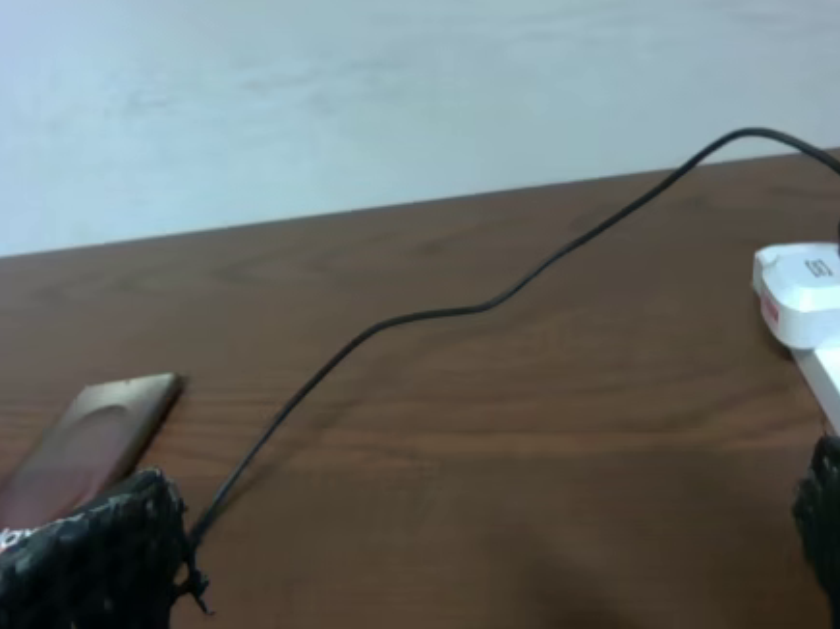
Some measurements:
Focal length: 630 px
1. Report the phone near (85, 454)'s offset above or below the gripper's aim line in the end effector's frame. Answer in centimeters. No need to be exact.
18 centimeters down.
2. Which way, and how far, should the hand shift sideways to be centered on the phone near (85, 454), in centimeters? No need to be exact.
24 centimeters to the left.
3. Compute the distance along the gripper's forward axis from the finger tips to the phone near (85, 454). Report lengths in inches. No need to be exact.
Around 9 inches.
